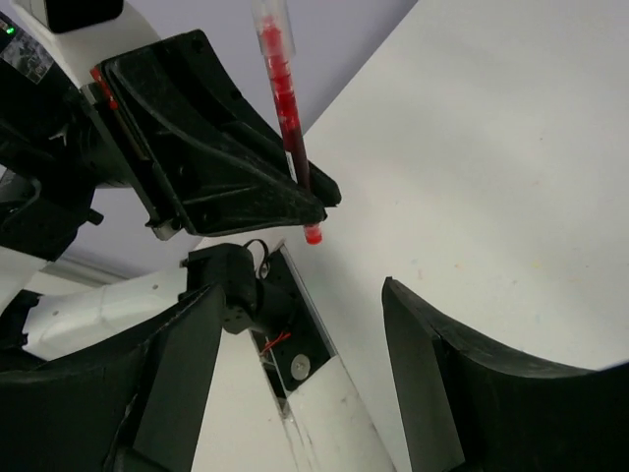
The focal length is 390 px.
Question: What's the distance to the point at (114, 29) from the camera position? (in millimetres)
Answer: 190 millimetres from the camera.

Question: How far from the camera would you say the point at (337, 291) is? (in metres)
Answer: Looks like 0.476 metres.

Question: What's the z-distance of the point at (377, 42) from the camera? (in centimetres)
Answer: Somewhere near 61.2 centimetres.

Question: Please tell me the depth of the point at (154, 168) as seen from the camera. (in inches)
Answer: 8.0 inches or so.

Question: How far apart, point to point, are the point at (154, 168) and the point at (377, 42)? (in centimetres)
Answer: Best guess: 52.5 centimetres.

